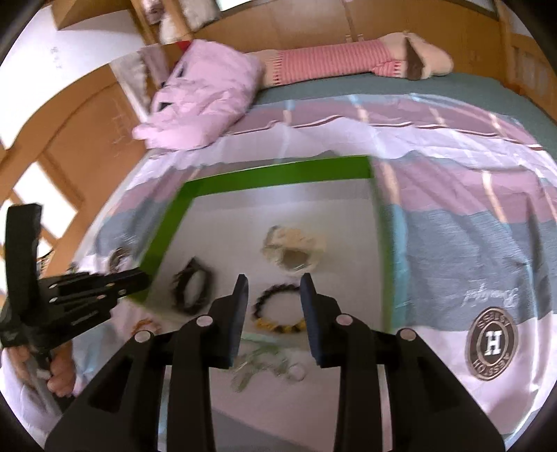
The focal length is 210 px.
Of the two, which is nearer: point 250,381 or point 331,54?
point 250,381

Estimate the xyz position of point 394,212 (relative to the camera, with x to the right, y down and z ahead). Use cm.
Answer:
(14.8, -1.8, 23.7)

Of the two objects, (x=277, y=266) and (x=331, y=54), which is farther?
(x=331, y=54)

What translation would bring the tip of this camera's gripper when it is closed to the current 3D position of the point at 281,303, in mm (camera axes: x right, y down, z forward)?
(6, 45, 88)

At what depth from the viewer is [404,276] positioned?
186mm

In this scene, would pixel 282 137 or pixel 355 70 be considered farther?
pixel 355 70

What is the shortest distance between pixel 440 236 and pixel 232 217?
289 millimetres

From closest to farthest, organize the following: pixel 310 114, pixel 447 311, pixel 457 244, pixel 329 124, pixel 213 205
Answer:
pixel 447 311 → pixel 457 244 → pixel 213 205 → pixel 329 124 → pixel 310 114

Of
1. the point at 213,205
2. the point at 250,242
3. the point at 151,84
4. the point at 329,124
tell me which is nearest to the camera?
the point at 250,242

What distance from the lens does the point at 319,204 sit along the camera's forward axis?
11.23 inches

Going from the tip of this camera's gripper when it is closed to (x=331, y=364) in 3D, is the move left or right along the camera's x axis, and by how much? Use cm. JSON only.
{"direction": "right", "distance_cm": 2.0}

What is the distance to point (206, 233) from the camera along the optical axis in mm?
319

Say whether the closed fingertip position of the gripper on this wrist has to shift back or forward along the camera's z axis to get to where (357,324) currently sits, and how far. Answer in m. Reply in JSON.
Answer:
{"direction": "back", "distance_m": 0.057}

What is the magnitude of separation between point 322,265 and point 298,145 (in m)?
0.27

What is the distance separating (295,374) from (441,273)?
0.18m

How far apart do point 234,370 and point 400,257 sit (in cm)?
21.0

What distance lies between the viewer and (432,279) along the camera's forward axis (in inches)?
6.82

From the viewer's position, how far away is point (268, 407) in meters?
0.15

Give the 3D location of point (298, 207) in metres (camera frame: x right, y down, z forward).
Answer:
(0.032, -0.026, 0.295)

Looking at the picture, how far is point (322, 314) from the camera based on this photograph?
3.31 inches

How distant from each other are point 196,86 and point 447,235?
2.413ft

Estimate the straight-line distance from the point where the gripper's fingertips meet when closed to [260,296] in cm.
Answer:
11.0

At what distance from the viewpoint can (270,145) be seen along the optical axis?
17.20 inches

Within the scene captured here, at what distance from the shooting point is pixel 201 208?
13.53 inches

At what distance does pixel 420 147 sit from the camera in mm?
287

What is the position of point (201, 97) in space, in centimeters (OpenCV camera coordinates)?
(-22.3, -39.3, 54.2)

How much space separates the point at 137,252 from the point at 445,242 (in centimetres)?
47.7
